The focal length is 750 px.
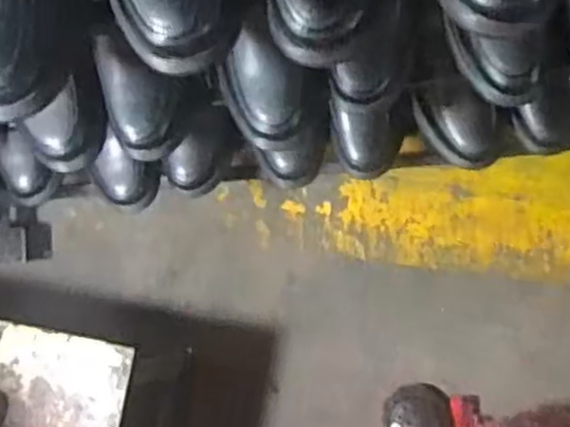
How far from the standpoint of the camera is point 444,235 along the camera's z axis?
1314 mm

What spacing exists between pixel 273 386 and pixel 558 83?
73.4cm

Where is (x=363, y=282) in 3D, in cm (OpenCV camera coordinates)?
(14.2, 12.4, 133.0)

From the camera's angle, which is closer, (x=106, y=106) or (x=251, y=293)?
(x=106, y=106)

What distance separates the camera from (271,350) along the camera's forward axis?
1.355 m

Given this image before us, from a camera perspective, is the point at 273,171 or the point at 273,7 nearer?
the point at 273,7

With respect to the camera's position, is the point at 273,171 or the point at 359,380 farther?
the point at 359,380

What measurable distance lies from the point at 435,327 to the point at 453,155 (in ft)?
1.428

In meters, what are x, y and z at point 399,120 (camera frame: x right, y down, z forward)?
(0.150, -0.120, 0.969)

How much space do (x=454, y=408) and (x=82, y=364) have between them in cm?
62.2

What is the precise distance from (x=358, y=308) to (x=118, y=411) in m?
0.503

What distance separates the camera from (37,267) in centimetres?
136.6

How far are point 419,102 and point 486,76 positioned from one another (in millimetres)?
222

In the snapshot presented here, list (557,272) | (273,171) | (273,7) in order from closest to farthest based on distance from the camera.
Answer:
(273,7), (273,171), (557,272)

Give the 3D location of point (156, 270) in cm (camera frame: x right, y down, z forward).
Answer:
(-23.4, 10.6, 137.6)

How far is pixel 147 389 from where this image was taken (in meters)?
1.210

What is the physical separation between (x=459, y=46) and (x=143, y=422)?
0.793m

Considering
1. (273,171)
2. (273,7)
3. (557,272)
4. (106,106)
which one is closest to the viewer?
(273,7)

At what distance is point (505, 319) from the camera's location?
1.298 m

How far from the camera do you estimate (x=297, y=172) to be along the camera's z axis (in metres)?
0.975

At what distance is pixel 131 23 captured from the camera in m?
0.537

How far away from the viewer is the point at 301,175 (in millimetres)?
973

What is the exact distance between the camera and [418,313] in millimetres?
1317
